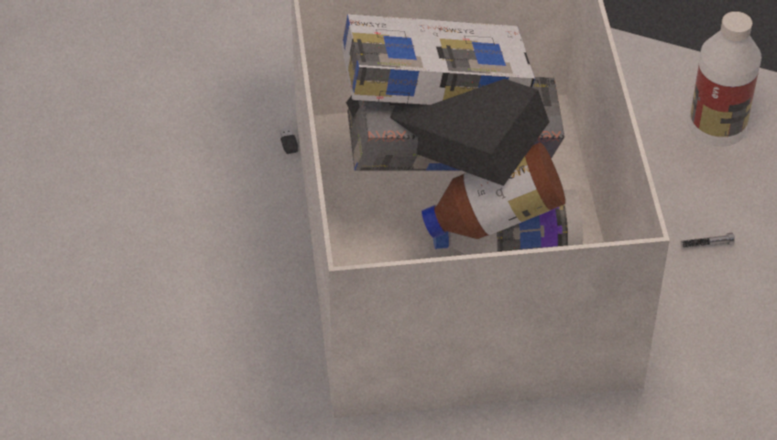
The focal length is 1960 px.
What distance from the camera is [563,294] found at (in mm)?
1756

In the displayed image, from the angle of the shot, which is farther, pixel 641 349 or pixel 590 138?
pixel 590 138

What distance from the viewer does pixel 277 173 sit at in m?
2.06

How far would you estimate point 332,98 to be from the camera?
6.881ft

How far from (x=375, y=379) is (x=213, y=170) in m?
0.36

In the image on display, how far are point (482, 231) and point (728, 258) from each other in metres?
0.28

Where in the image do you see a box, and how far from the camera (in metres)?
[429, 58], 1.870 metres

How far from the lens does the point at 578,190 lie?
204.4cm

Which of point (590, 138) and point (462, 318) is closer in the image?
point (462, 318)

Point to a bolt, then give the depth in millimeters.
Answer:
(709, 240), 1992 millimeters

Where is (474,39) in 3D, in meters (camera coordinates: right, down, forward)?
(0.084, -0.176, 1.909)

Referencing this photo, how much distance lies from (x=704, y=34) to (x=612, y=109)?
147.1cm

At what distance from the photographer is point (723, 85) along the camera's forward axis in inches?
79.60

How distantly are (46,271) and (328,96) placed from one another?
357 millimetres

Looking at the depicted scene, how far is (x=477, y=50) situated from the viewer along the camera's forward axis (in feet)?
6.22

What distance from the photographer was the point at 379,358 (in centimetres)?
179.5

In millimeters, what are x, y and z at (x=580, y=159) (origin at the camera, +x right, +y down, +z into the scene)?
(203, -65, 2073)

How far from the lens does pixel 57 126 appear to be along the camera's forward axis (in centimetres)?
210.6

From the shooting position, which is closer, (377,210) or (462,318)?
(462,318)
